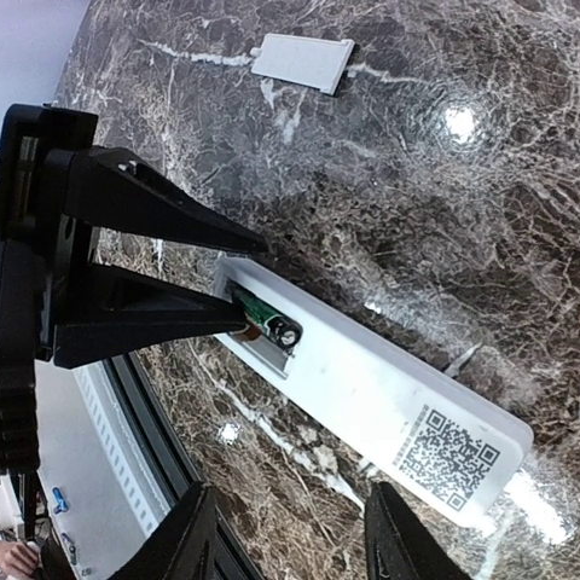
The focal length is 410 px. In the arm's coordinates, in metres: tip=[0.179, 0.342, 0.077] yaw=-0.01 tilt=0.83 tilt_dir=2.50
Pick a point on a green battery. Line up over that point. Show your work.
Green battery: pixel (284, 332)
Where the gripper would land: (384, 448)
Error right in the image: about -0.042 m
Error up in the image: about 0.037 m
Image right, in the arm's axes = (cos(yaw), sin(yaw)) = (cos(-0.01), sin(-0.01)) = (1.000, -0.010)
Image up, in the arm's axes = (-sin(yaw), cos(yaw)) = (0.010, 1.000)
Move = error right * image right + error up * image up = -0.042 * (1.000, -0.010) + 0.037 * (0.010, 1.000) = (-0.042, 0.037) m
New position = tip + move = (0.179, 0.342) + (-0.042, 0.037) = (0.137, 0.379) m
Distance to move = sqrt((-0.042)^2 + 0.037^2) = 0.056 m
Lined up before moving (within 0.02 m)? 0.056 >= 0.02, so no
